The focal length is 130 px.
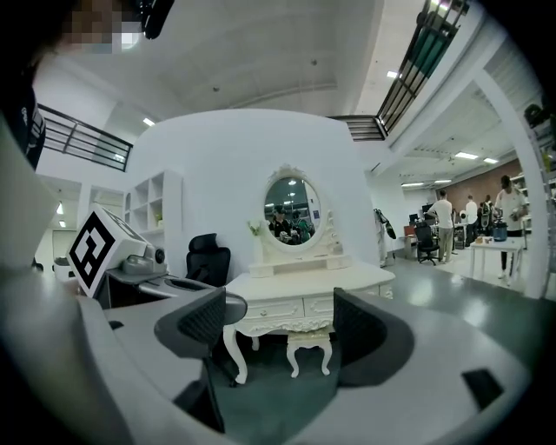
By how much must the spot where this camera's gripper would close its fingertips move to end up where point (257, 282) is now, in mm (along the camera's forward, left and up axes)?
(699, 123, -321)

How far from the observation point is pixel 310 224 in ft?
3.358

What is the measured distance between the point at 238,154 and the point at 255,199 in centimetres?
52.8

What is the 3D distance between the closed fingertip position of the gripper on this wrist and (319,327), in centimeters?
69.1

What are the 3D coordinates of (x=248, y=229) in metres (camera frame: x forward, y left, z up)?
(1.101, 0.245, -0.047)

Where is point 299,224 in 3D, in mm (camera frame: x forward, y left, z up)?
(1040, -173, -3)

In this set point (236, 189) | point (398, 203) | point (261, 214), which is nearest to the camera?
point (261, 214)

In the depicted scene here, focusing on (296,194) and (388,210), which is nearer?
(296,194)

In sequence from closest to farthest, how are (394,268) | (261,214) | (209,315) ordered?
(209,315)
(261,214)
(394,268)

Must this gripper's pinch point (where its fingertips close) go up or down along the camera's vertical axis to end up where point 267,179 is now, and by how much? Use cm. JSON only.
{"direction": "up", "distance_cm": 43.2}

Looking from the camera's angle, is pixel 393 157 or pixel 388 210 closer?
pixel 393 157

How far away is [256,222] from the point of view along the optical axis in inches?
35.48

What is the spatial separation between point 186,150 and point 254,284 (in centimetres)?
173.3

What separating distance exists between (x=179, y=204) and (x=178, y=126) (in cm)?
133.6

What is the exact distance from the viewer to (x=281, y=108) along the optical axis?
2869mm

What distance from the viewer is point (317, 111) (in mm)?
2781

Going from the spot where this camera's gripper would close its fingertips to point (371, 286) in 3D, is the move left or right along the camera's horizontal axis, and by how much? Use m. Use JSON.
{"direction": "right", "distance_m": 0.461}

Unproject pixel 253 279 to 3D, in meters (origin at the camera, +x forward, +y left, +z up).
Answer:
(0.873, 0.171, -0.386)

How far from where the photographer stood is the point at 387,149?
232.5 centimetres

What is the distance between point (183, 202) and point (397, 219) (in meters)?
4.608

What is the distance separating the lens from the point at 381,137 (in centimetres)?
238.6

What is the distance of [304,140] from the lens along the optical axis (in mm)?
1085

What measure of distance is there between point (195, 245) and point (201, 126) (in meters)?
1.498

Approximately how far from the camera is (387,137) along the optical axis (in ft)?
7.092

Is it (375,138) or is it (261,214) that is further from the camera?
(375,138)

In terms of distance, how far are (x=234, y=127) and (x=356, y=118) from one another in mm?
3248

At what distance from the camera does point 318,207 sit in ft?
3.346
